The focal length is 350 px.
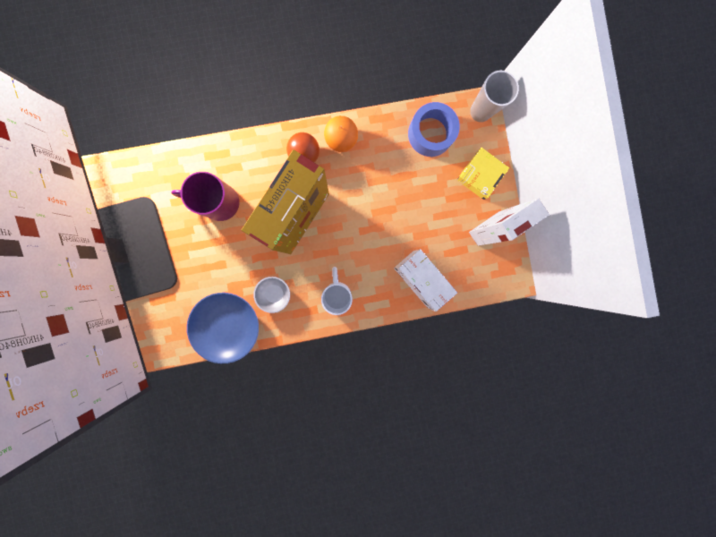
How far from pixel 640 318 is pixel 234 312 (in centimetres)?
167.6

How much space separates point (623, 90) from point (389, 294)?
1518 millimetres

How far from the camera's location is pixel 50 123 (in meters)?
0.67

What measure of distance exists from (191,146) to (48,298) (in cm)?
43.6

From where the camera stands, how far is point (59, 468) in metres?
1.44

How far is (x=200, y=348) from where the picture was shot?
0.80m

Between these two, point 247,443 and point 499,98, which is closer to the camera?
point 499,98

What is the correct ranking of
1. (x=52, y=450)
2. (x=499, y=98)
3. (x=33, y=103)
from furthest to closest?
(x=499, y=98) → (x=33, y=103) → (x=52, y=450)

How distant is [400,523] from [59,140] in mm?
1727

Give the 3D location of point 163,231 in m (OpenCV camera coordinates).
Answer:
(-0.448, -0.086, 0.813)

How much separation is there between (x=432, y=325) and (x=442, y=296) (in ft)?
2.50

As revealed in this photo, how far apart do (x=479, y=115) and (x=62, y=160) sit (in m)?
0.87

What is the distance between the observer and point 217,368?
1.46 m

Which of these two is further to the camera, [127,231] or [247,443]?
[247,443]

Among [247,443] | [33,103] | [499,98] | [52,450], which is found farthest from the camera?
[247,443]

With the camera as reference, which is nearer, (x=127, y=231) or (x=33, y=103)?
(x=33, y=103)

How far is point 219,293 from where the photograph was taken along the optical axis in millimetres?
793

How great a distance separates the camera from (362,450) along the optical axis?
4.872 ft

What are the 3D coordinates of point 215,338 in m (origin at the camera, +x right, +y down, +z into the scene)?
(-0.331, 0.163, 0.819)

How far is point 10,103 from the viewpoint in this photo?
0.59 meters

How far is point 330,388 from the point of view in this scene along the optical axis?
1.48m

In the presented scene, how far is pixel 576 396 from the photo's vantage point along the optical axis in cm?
152.2

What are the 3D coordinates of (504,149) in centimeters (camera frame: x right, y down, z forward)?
(35.2, -28.5, 84.9)
